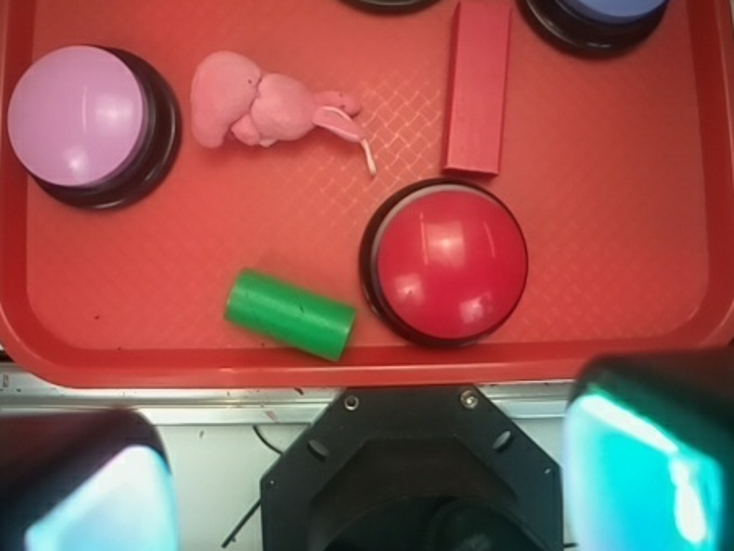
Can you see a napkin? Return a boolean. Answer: false
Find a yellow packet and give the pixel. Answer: I'd need a view that shows the yellow packet, and this one doesn't.
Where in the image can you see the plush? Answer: (269,111)
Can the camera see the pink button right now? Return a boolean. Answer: true
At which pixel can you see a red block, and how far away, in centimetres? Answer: (477,86), 27 centimeters
